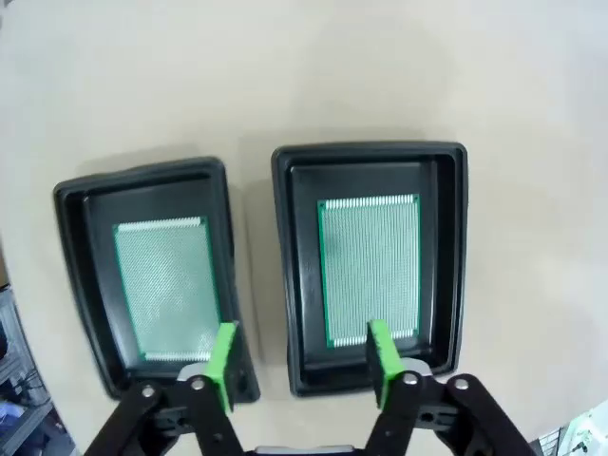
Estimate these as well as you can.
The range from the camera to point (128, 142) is 23.4 cm.
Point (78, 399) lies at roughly 27.5 cm from the camera.
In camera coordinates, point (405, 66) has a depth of 23.6 cm.
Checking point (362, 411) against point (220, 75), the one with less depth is point (220, 75).
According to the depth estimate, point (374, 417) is 29.2 cm from the camera.
